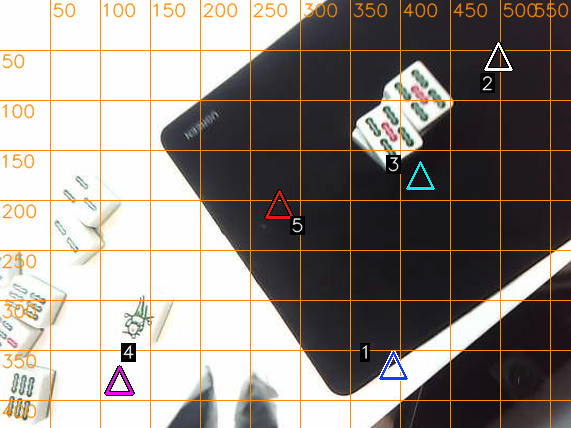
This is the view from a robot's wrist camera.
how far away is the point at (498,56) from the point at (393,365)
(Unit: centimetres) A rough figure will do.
Roughly 27 centimetres.
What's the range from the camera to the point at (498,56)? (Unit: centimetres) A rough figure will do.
Roughly 40 centimetres.
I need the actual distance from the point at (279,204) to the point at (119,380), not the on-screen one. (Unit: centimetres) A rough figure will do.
Roughly 21 centimetres.
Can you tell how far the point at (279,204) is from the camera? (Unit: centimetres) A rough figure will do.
Roughly 42 centimetres.
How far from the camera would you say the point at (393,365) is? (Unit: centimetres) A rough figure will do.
Roughly 40 centimetres.
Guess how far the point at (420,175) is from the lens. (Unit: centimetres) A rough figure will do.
Roughly 41 centimetres.
